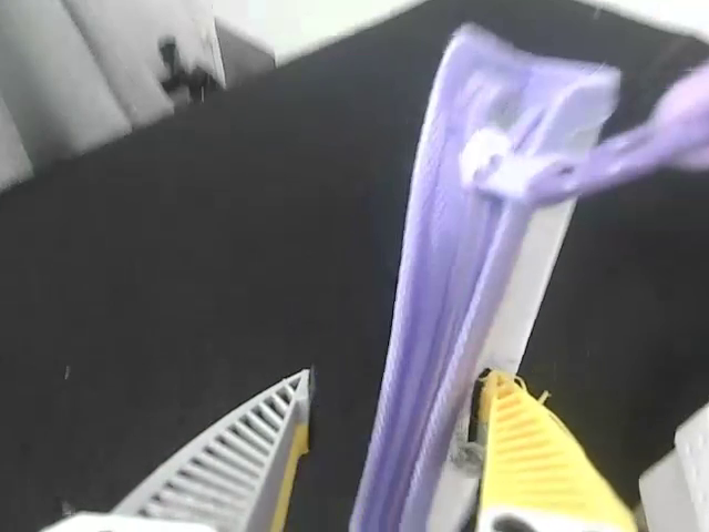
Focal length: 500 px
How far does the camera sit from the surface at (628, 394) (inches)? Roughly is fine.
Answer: 11 inches
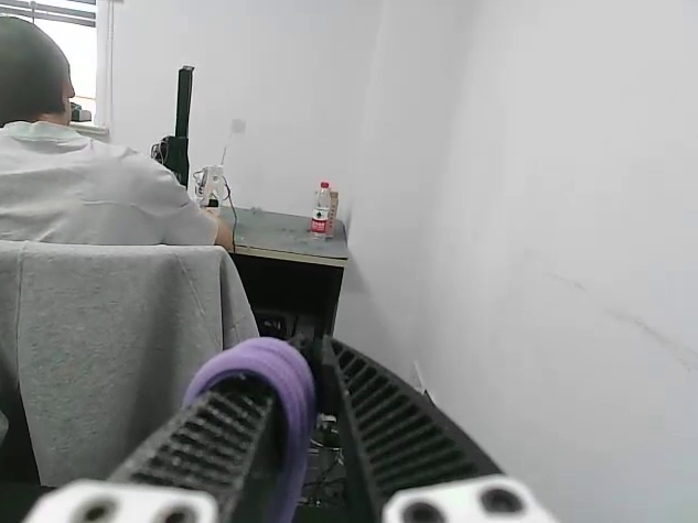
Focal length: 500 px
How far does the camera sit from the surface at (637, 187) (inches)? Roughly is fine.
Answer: 28 inches
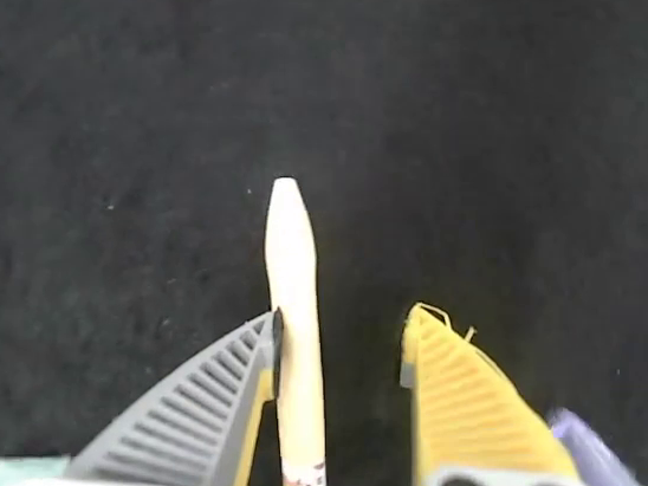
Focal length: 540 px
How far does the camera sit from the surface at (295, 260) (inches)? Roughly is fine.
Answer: 5 inches
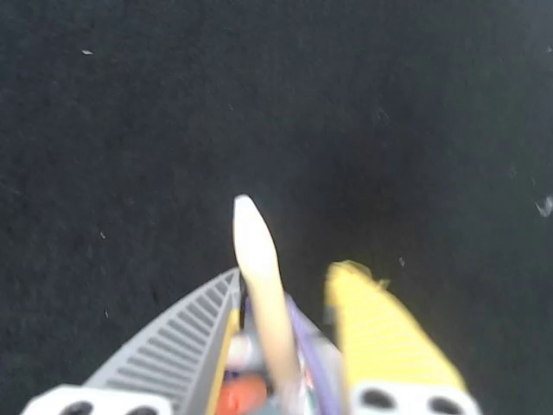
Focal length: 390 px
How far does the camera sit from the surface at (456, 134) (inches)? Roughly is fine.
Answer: 13 inches
